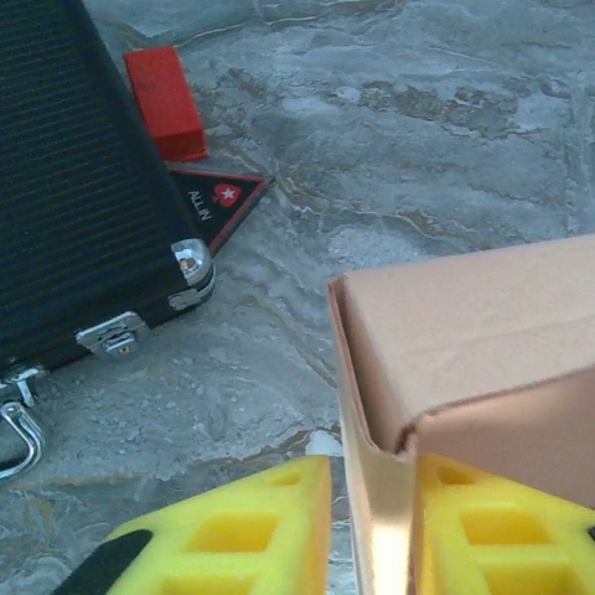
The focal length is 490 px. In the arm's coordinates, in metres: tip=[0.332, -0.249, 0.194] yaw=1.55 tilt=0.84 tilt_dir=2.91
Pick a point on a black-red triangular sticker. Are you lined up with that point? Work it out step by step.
Black-red triangular sticker: pixel (218, 206)
Where the gripper would land if lowered vertically: (292, 484)
Gap right in the picture ≈ -0.051 m
Gap up in the picture ≈ 0.151 m
Picture right, in the arm's axes = (cos(yaw), sin(yaw)) = (cos(1.55), sin(1.55)) = (0.021, 1.000)
Picture up, in the arm's axes = (-sin(yaw), cos(yaw)) = (-1.000, 0.021)
Move = gap right · picture right + gap up · picture up = -0.051 · (0.021, 1.000) + 0.151 · (-1.000, 0.021) = (-0.152, -0.048) m
Goal = tip + move = (0.332, -0.249) + (-0.152, -0.048) = (0.180, -0.297) m
Length of the move = √((-0.152)² + (-0.048)²) = 0.159 m
Lined up (within 0.02 m)? 0.159 ≥ 0.02, so no
